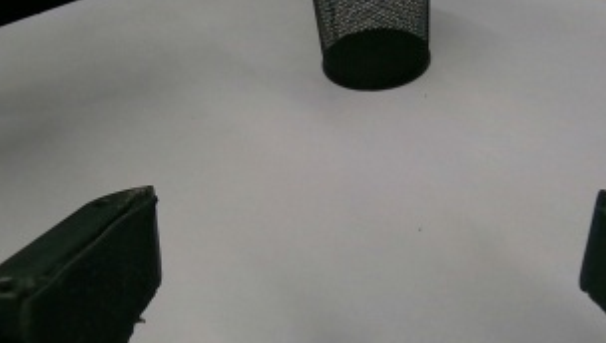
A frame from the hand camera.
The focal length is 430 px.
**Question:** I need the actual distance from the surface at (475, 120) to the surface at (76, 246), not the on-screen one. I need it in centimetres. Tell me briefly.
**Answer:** It comes to 24.5 centimeters.

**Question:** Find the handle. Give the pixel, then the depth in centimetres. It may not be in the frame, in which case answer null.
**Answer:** null

